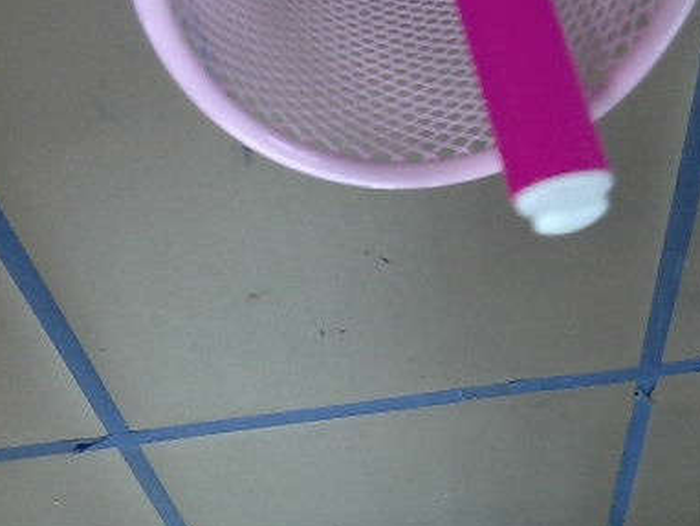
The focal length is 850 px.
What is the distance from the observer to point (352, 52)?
0.594 feet

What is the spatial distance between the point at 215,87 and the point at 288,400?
250 mm

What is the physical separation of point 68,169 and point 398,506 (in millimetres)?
266

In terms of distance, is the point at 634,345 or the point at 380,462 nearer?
the point at 634,345

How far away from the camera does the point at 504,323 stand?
0.348 m

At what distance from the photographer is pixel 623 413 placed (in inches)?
15.86

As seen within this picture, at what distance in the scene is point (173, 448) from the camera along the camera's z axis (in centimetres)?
39.8

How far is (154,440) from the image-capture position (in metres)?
0.393

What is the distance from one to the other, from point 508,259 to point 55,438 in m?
0.219

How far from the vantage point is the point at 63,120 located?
0.264 metres

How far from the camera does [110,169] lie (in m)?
0.279

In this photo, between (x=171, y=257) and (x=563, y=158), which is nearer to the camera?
(x=563, y=158)

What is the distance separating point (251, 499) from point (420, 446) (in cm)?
9.5

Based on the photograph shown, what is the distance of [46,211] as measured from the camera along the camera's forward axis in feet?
0.949

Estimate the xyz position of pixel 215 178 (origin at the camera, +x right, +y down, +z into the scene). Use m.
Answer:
(-0.045, -0.028, 0.284)

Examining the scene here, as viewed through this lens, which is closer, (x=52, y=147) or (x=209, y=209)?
(x=52, y=147)

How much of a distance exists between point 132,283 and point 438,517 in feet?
0.780

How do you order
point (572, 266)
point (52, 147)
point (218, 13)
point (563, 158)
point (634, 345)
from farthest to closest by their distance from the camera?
point (634, 345)
point (572, 266)
point (52, 147)
point (218, 13)
point (563, 158)

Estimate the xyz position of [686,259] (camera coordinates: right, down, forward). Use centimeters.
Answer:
(13.0, -0.1, 32.7)

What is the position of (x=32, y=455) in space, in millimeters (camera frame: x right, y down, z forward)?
(-147, 89, 394)

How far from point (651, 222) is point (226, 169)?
0.155m

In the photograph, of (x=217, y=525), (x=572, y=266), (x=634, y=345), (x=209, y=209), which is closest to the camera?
(x=209, y=209)

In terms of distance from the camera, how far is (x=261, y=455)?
40.8 centimetres
